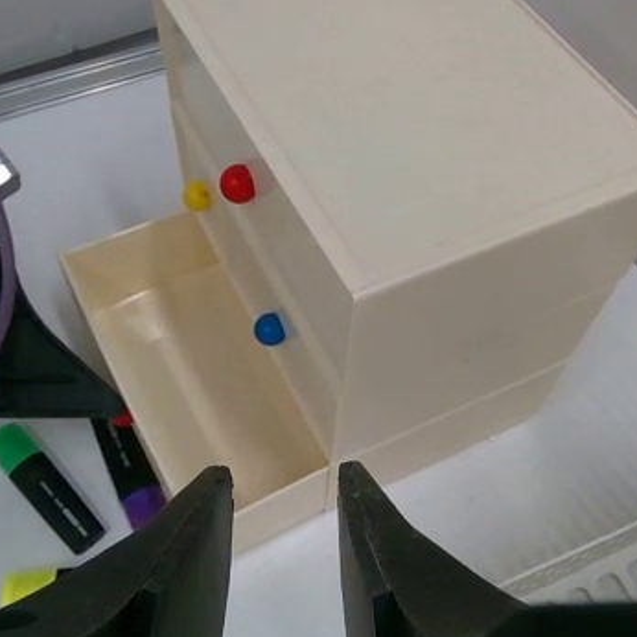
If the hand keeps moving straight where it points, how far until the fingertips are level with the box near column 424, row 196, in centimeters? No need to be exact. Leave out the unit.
17
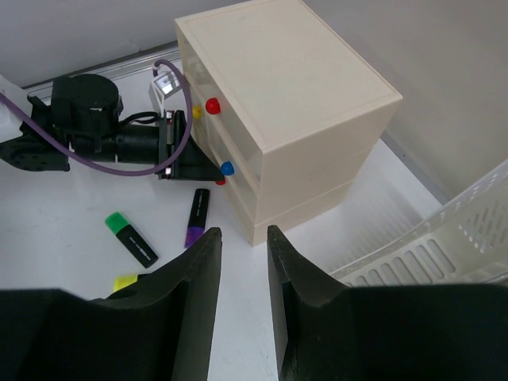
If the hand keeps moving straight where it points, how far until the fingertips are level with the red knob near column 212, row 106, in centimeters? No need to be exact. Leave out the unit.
22
